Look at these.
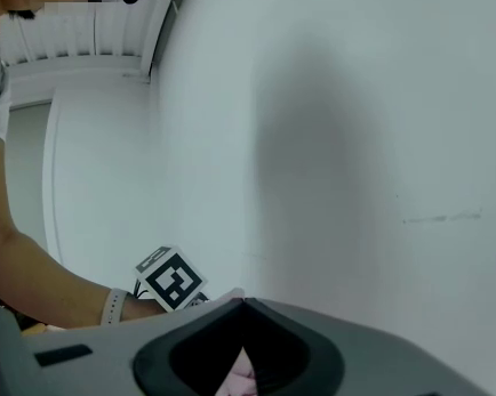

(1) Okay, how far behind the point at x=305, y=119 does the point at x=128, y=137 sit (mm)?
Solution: 994 millimetres behind.
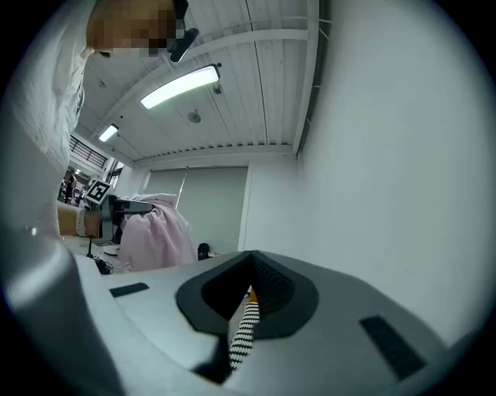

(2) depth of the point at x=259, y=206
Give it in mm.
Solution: Maybe 1903 millimetres.
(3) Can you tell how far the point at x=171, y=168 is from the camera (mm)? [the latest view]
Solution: 2899 millimetres or so.
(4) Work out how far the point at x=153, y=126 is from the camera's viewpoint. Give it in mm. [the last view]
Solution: That's 1795 millimetres.
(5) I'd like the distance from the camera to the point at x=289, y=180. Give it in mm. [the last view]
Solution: I'd estimate 1983 millimetres.
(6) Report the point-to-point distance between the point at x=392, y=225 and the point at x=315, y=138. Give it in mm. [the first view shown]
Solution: roughly 186 millimetres
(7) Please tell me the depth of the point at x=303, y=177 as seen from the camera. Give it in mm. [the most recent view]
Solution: The depth is 1863 millimetres.
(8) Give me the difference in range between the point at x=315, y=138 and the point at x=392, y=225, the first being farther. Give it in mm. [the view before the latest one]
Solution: Approximately 97 millimetres.
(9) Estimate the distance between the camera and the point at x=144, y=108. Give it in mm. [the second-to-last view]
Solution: I'd say 1432 millimetres.
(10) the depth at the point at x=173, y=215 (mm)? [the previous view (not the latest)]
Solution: 1104 millimetres.
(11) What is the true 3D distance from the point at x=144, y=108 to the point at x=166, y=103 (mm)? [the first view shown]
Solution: approx 494 millimetres
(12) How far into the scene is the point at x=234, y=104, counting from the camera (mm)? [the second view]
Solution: It's roughly 1460 millimetres from the lens.
